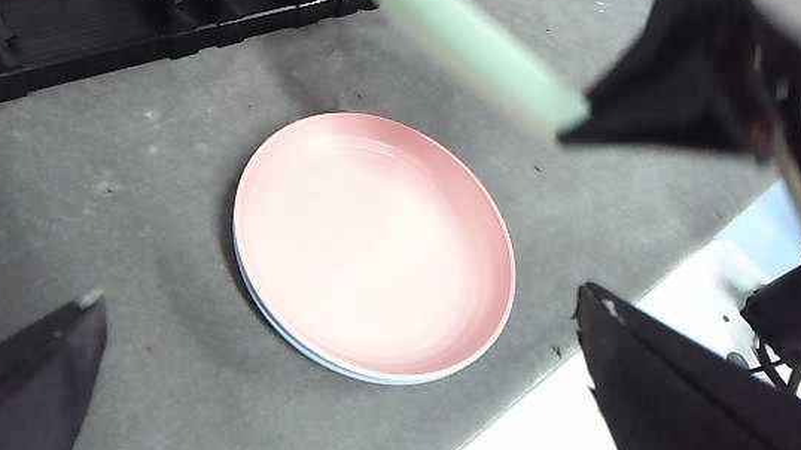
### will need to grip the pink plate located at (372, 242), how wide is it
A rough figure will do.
Best guess: 20 cm.

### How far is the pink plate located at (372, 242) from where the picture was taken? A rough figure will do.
About 49 cm.

